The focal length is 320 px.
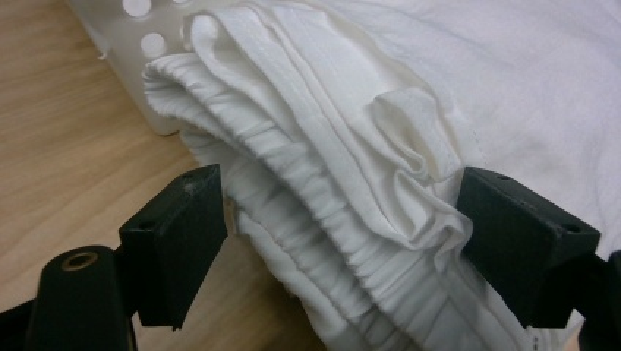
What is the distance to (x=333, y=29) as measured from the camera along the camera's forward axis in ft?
0.323

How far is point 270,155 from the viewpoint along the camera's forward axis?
8.2 centimetres

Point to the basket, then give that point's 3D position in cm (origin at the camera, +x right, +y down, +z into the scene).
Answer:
(139, 44), at (-6.2, -4.8, 11.5)

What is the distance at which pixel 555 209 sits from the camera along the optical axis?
70 mm

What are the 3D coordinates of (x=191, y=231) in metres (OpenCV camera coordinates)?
(-0.028, 0.013, 0.076)

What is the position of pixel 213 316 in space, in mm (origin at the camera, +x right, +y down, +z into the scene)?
(-38, 54, 122)

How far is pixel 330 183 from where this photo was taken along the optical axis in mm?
82

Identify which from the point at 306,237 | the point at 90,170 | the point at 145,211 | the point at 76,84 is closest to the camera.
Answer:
the point at 145,211

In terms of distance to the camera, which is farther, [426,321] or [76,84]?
[76,84]

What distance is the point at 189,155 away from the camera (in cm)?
15.6

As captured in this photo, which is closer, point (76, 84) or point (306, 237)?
point (306, 237)

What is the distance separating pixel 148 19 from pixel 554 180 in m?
0.159

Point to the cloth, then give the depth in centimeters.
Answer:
(352, 146), 8.3 centimeters

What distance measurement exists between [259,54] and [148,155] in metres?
0.096

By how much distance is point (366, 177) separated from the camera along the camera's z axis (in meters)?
0.083

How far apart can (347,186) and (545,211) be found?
0.044 meters

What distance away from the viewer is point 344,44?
3.79 inches

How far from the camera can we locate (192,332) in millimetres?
119

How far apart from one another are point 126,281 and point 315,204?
0.045 m
